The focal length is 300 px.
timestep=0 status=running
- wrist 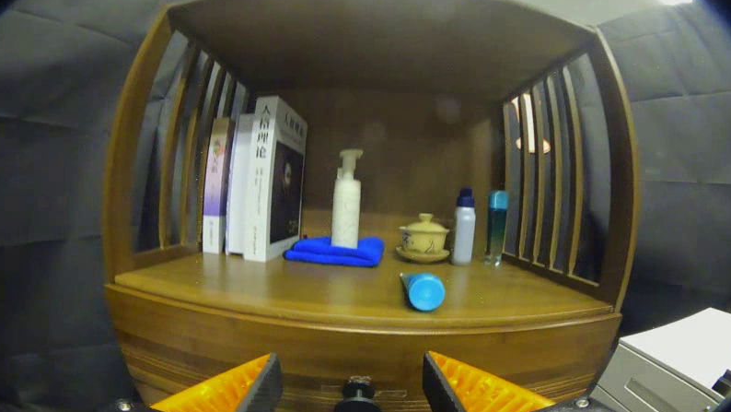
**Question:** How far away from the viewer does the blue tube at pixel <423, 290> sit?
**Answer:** 23.3 centimeters

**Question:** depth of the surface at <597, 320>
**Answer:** 20.1 centimeters

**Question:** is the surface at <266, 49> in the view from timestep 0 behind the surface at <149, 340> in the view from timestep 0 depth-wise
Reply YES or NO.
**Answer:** YES

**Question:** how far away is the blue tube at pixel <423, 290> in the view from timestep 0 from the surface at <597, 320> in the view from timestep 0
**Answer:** 18.0 centimeters

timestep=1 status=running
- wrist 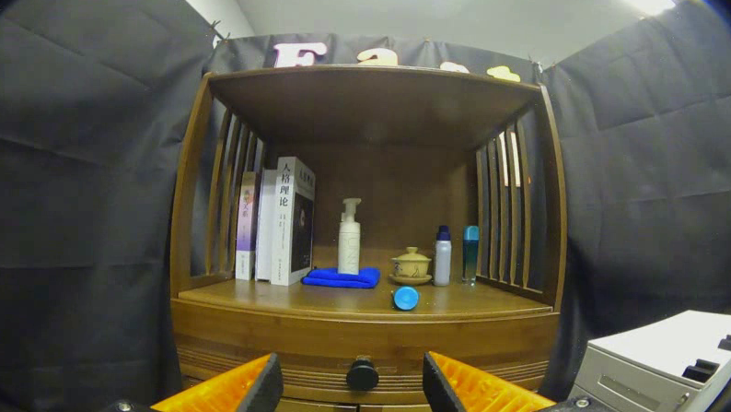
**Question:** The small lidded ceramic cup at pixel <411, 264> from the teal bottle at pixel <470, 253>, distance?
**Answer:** 14.2 centimeters

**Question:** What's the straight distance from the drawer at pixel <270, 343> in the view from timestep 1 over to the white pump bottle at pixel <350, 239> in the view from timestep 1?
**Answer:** 30.8 centimeters

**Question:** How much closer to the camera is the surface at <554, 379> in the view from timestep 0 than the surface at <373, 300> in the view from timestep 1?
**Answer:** 21.5 centimeters

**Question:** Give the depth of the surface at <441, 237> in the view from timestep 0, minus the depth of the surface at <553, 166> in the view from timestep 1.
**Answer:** 9.6 centimeters

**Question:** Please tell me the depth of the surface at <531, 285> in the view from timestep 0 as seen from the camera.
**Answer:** 31.9 centimeters

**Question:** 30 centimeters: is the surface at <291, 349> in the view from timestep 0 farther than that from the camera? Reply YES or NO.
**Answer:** NO

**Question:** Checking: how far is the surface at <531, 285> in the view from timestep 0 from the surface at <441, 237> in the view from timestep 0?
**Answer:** 16.7 centimeters

